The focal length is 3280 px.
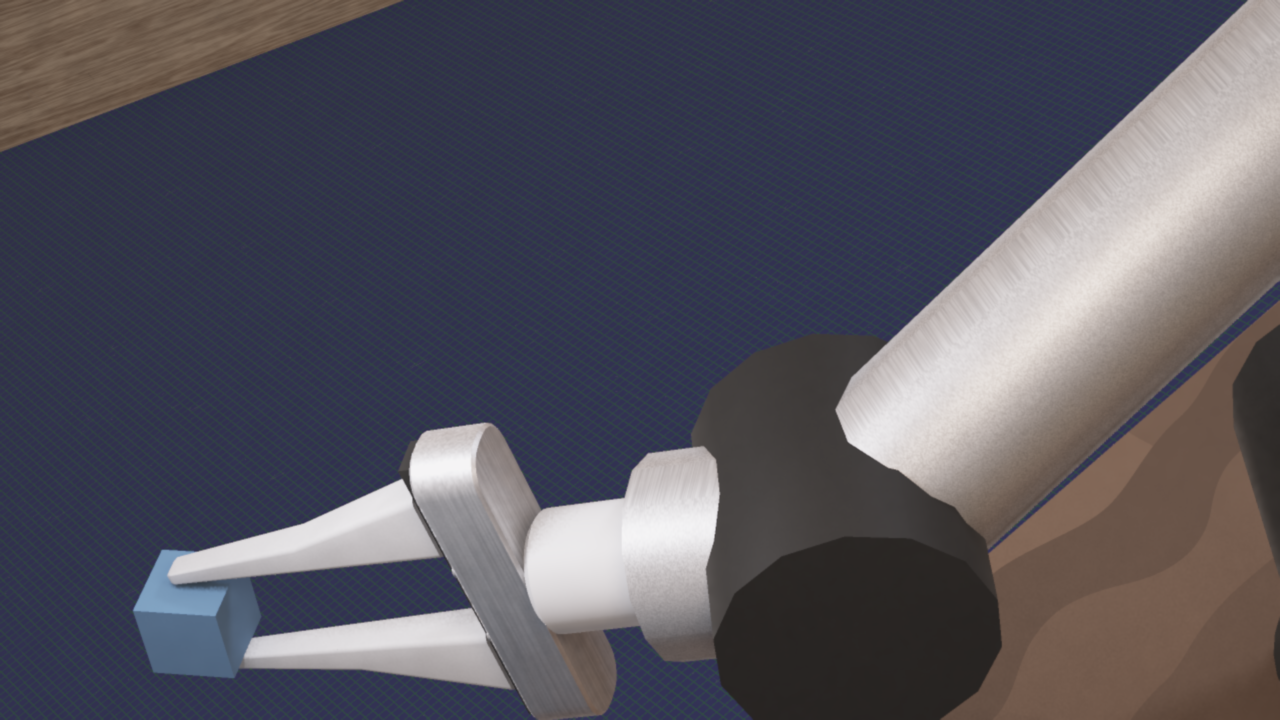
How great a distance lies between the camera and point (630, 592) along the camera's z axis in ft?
3.882

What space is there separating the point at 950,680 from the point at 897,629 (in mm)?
33

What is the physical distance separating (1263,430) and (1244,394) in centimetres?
2.8

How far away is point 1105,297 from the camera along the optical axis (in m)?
1.127

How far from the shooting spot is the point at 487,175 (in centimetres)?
316.3

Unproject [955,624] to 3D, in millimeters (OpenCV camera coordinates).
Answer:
(110, 92, 1145)

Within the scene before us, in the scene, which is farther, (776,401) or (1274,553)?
(1274,553)

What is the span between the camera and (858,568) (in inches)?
44.31

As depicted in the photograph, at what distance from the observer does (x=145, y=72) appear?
3.491 m

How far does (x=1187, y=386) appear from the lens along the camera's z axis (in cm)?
154.8

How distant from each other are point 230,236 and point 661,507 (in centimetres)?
211.8

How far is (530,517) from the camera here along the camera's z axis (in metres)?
1.230

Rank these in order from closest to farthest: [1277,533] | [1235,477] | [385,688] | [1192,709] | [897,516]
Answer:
[897,516] → [1277,533] → [1192,709] → [1235,477] → [385,688]

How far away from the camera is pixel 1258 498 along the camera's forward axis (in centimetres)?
129.9

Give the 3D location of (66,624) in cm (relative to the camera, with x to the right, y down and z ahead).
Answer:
(-50.6, 23.3, 289.5)

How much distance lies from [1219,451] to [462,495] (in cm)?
45.4

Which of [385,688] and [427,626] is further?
[385,688]

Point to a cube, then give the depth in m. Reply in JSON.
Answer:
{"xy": [195, 622], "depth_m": 1.276}
